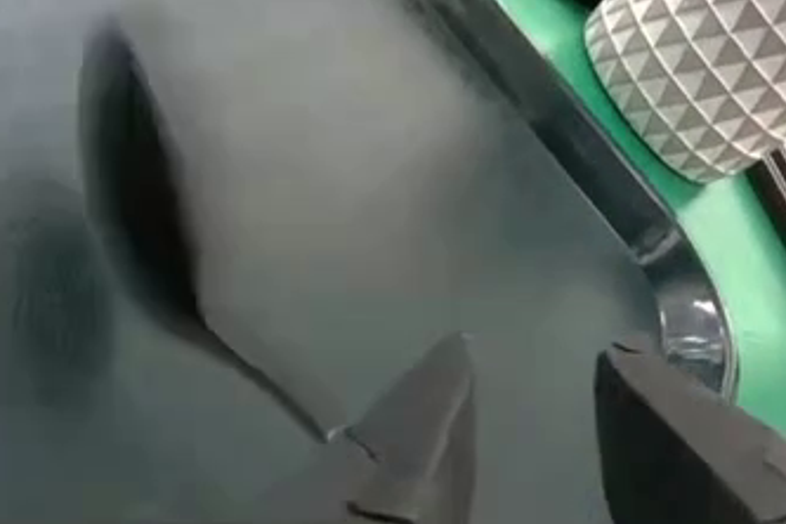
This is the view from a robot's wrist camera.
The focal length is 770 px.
Q: After going 20 centimeters forward, am I still short of the plant pot at pixel (742, 38)? Answer yes or no.
A: yes
Q: Is the plant pot at pixel (742, 38) found on the right side of the jaws from the camera's view? Answer yes or no.
A: yes
